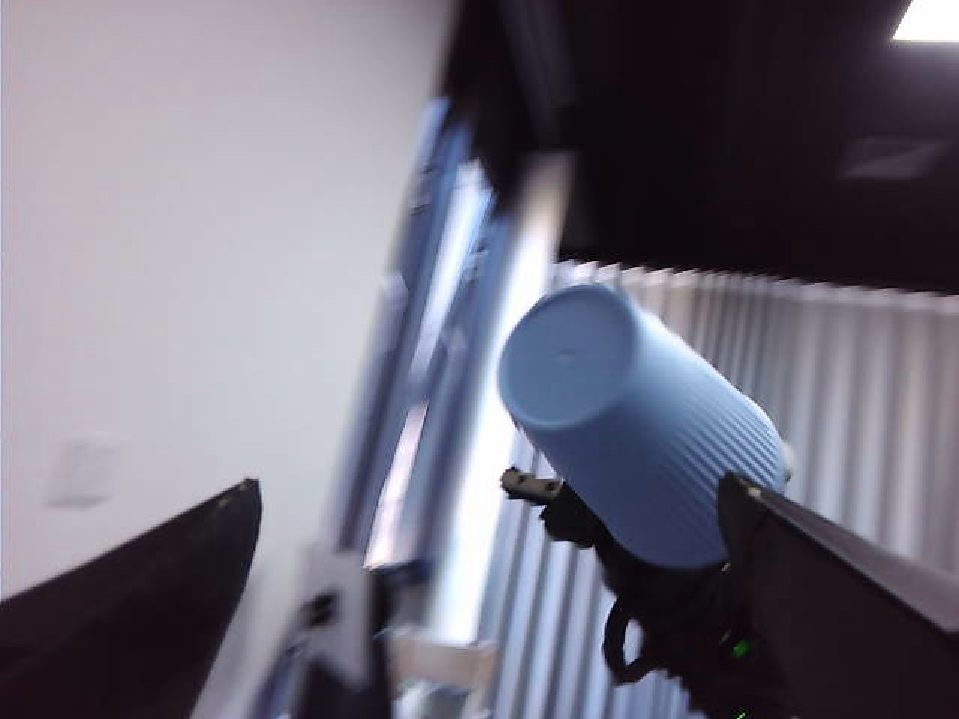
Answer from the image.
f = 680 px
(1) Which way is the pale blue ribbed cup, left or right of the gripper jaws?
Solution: right
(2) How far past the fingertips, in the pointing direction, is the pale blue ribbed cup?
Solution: about 0.108 m
